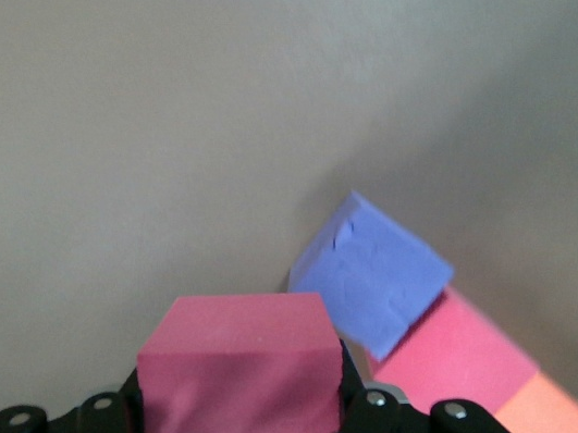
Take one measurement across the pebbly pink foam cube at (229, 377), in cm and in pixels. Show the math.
Actual size: about 5.9 cm
Endpoints: (138, 377), (341, 377)
Size in pixels = 341 - 138 = 203 px
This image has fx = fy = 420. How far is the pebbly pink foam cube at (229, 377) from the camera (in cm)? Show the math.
Distance = focal length * actual size / size in pixels = 420 * 5.9 / 203 = 12.2 cm
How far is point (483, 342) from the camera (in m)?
0.205
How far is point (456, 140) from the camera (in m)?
0.257
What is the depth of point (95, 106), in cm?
27.2
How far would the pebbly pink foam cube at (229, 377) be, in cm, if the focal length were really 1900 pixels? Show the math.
Distance = focal length * actual size / size in pixels = 1900 * 5.9 / 203 = 55.2 cm
